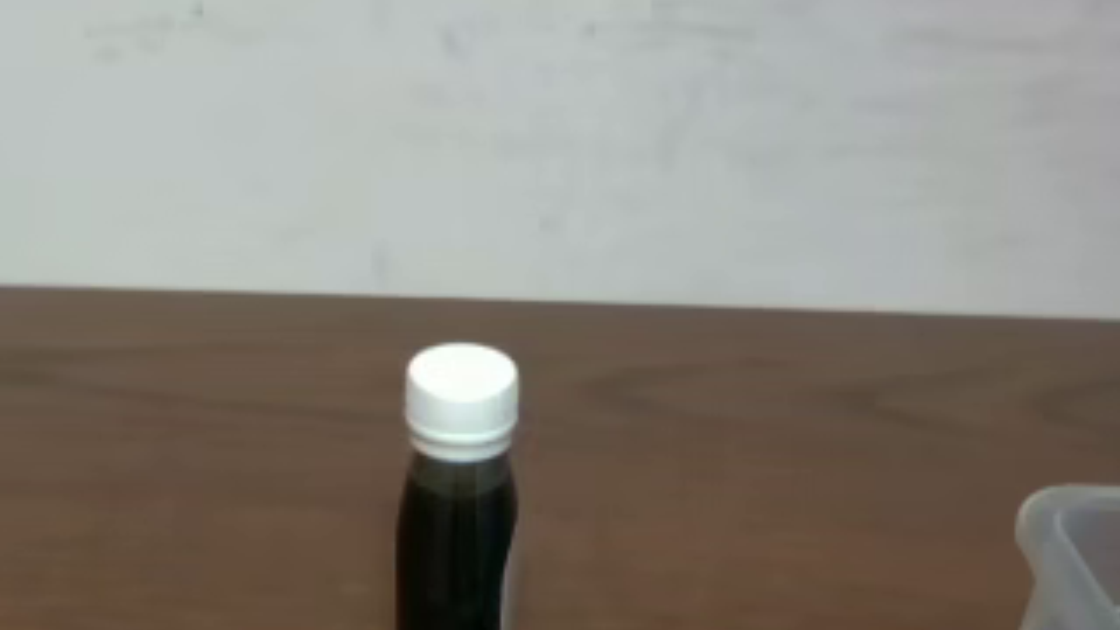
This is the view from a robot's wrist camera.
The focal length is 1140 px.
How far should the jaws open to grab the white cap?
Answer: 2.8 centimetres
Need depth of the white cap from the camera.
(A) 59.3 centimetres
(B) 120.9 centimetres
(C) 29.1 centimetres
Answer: C
